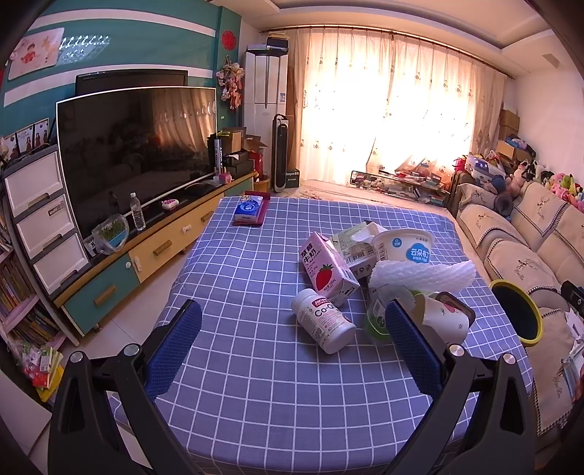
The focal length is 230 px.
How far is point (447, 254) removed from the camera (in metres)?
0.436

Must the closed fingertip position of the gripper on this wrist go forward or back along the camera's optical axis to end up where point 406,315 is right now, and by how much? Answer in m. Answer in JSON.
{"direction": "back", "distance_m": 0.043}

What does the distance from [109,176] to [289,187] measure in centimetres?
200.6

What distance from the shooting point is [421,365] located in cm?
6.6

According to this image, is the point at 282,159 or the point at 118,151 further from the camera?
the point at 282,159

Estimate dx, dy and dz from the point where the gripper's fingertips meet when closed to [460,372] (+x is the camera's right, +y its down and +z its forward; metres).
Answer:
(0.057, 0.009, -0.082)

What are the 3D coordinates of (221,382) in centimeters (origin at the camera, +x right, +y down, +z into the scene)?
(-7.6, 15.7, 20.5)

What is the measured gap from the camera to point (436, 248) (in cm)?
45.2

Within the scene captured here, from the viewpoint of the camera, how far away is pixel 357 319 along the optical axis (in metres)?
0.292

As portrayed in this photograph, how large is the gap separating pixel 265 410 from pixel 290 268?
23.7 cm

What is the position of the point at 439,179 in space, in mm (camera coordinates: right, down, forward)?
(1820, -746, 2234)

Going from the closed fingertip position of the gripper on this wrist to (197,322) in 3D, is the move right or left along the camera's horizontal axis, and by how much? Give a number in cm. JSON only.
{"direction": "left", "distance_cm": 4.7}

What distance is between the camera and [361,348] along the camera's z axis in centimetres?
25.1

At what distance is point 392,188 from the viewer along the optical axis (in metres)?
2.400

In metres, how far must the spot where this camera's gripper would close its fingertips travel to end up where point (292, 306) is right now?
0.163

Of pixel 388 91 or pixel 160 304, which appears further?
pixel 388 91

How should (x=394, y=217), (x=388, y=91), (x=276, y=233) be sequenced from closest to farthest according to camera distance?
(x=276, y=233) → (x=394, y=217) → (x=388, y=91)

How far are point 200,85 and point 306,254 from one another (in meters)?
2.218

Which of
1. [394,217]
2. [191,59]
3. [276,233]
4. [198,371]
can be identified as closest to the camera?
[198,371]

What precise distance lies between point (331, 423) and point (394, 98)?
297.8 cm

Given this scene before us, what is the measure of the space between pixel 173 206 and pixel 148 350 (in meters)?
1.504

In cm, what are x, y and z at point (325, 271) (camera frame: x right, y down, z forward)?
(4.9, 4.4, 31.4)

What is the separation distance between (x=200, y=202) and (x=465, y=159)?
2.841 metres

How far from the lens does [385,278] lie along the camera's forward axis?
0.828ft

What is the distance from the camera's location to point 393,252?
0.272 metres

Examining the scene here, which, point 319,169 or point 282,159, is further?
point 319,169

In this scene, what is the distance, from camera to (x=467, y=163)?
183.9 centimetres
